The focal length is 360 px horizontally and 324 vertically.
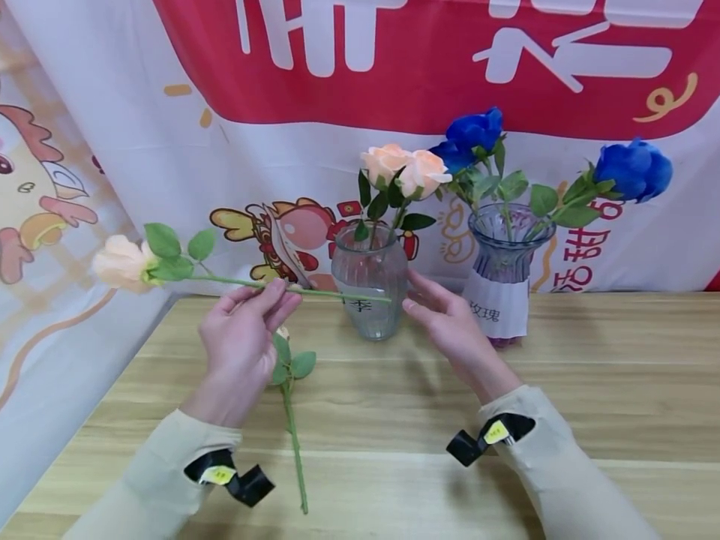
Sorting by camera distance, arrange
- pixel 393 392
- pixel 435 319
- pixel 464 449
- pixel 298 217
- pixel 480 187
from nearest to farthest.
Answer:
pixel 464 449, pixel 435 319, pixel 480 187, pixel 393 392, pixel 298 217

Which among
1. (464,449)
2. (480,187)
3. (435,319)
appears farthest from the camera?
(480,187)

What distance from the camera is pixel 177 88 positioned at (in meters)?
0.48

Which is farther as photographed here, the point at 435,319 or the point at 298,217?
the point at 298,217

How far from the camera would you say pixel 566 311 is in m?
0.57

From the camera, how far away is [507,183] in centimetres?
43.9

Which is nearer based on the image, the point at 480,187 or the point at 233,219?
the point at 480,187

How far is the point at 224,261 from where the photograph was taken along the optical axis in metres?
0.66

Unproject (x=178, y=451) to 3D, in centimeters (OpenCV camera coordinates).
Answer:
(-14.6, 16.3, 30.4)

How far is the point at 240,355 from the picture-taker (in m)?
0.34

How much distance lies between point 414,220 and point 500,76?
0.701ft

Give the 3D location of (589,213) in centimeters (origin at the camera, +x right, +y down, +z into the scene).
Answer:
(27.0, -7.3, 40.2)

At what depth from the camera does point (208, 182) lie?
1.867 feet

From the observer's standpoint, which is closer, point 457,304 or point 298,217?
point 457,304

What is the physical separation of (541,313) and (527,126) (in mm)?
323

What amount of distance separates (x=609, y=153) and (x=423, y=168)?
0.19 m

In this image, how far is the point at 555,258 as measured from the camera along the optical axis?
56.6 centimetres

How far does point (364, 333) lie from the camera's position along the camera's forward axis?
558 mm

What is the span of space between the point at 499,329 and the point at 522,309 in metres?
0.04

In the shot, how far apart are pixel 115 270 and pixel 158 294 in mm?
253

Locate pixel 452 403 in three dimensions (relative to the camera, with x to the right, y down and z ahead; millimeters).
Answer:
(121, 194, 462)

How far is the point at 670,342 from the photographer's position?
503 millimetres

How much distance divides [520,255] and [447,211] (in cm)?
15.6
